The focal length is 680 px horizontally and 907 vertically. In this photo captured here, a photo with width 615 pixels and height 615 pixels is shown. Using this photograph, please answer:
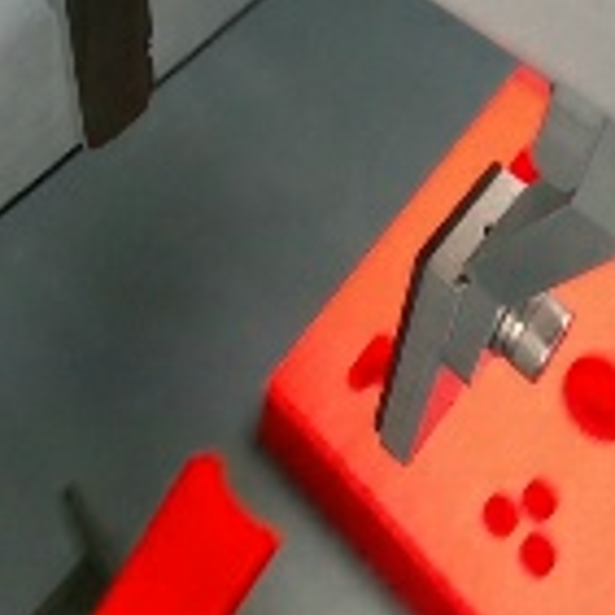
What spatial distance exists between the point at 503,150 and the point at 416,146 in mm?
75

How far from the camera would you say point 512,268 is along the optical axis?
10.5cm

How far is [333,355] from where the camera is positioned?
344 millimetres

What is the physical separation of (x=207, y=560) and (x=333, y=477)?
0.337ft

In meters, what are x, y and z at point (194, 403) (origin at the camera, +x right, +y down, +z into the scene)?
(-0.064, 0.040, 0.377)

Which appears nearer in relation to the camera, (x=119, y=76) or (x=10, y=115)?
(x=119, y=76)

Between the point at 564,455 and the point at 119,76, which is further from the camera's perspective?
the point at 564,455

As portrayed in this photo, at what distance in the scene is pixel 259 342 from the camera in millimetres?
398

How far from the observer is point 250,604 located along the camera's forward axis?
0.337 meters

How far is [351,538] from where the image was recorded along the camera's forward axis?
0.354 m

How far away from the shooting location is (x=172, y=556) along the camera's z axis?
244 mm

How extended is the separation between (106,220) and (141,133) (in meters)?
0.058

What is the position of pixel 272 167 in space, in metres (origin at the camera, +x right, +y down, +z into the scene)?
(-0.024, -0.068, 0.451)

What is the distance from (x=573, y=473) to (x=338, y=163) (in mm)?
208

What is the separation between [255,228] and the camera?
0.430 m

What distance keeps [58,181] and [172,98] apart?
3.55 inches

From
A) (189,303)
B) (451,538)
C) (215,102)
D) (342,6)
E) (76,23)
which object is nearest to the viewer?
(76,23)

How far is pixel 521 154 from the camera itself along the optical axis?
41.4cm

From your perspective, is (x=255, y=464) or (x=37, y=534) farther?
(x=255, y=464)

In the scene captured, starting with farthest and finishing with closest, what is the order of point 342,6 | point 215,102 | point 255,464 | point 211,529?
point 342,6 → point 215,102 → point 255,464 → point 211,529

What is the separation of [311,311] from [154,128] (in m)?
0.145

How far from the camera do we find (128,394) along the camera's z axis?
1.223 ft

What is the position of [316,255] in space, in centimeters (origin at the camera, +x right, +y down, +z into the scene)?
(0.4, -2.4, 42.8)
